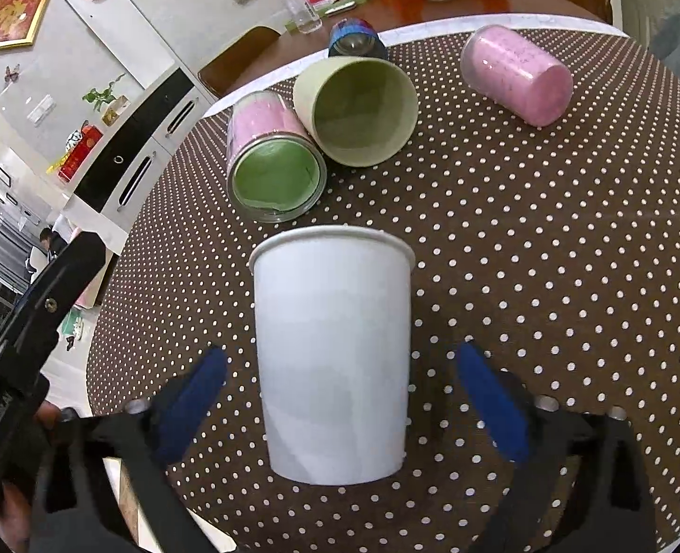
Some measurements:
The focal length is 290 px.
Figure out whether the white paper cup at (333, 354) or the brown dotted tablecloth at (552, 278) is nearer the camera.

white paper cup

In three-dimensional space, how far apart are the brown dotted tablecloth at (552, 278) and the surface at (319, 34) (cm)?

72.0

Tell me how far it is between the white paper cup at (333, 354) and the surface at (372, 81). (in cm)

20.6

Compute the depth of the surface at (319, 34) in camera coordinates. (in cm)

51.5

